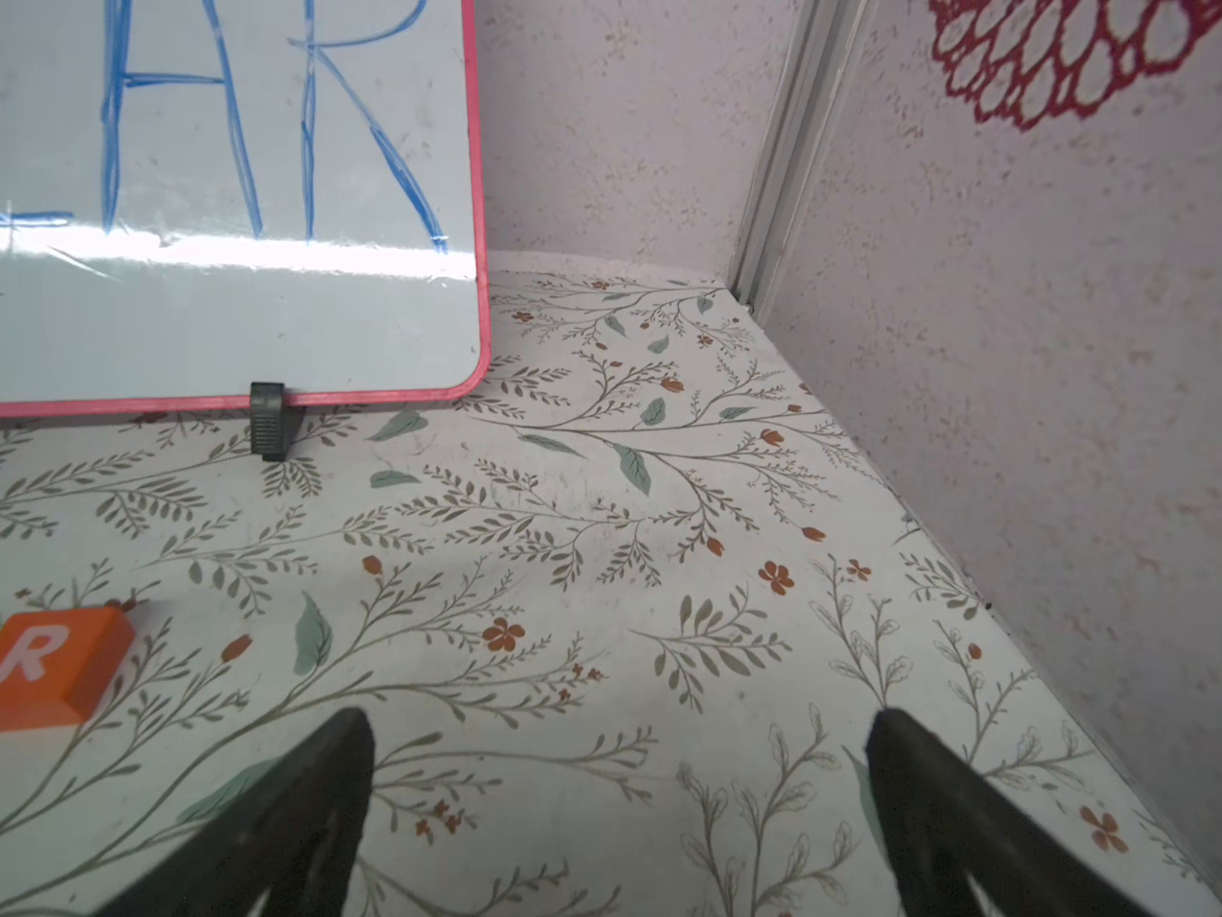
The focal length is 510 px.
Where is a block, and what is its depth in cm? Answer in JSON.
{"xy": [36, 682], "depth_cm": 15.2}
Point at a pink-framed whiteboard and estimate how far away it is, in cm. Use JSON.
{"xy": [260, 240], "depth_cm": 23.9}
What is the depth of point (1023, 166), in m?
0.290
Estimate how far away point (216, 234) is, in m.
0.233
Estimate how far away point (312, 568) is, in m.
0.210
